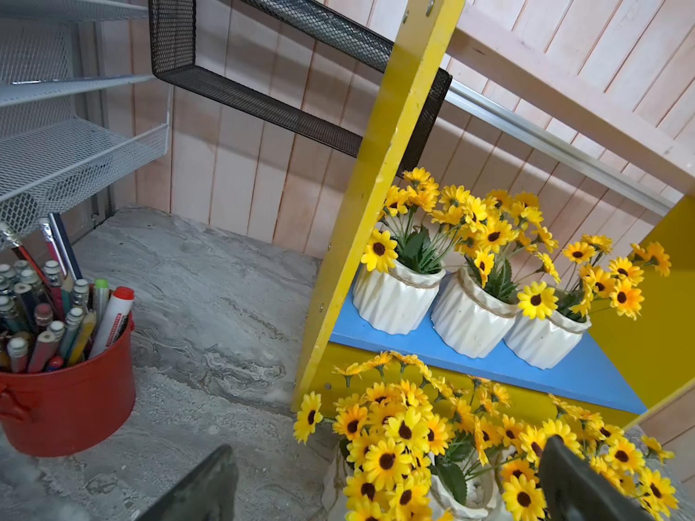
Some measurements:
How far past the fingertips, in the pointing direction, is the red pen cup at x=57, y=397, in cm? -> 11.0
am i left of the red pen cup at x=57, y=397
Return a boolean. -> false
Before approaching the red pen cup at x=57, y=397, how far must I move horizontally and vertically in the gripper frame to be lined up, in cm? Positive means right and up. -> (-25.5, -9.4)
